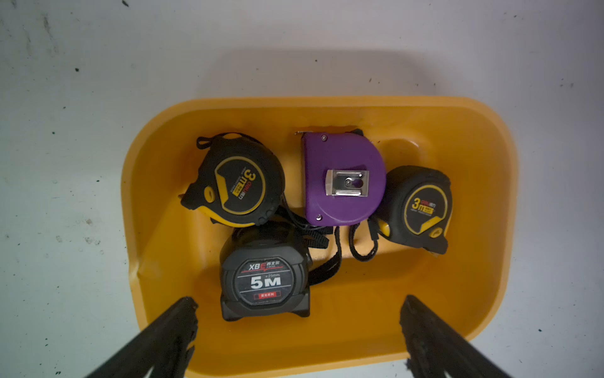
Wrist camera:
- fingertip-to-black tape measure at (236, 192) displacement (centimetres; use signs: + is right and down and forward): (-4.4, -1.7, +7.0)
